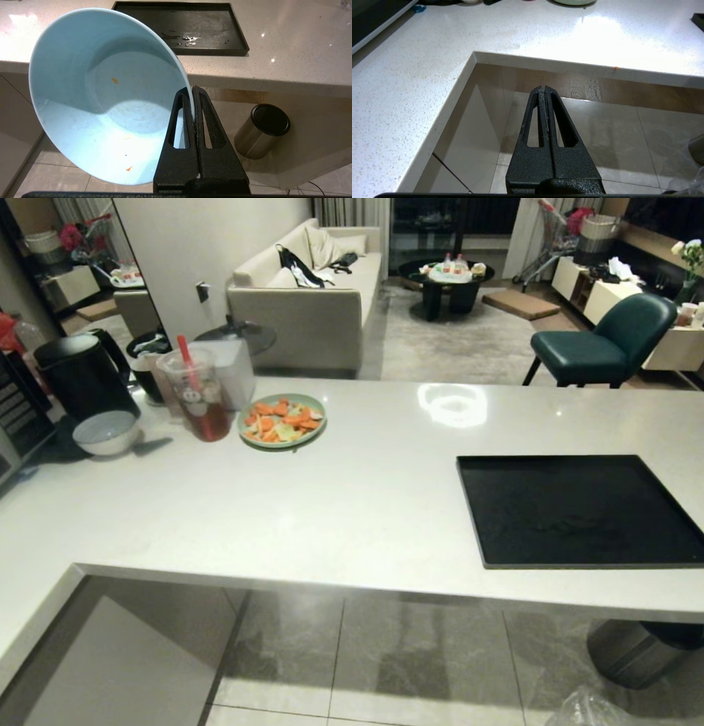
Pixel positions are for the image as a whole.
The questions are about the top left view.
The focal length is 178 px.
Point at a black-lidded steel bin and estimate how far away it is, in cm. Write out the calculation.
Position in the image: (261, 132)
Edge pixels: (247, 118), (273, 144)
Apparent span = sqrt((273 - 247)^2 + (144 - 118)^2) = 37 px
Physical span ≈ 19.1 cm
Distance from the camera = focal length * physical span / apparent span = 178 * 19.1 / 37 = 91.9 cm
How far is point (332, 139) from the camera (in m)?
0.682
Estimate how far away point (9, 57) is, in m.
0.402
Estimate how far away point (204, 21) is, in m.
0.518
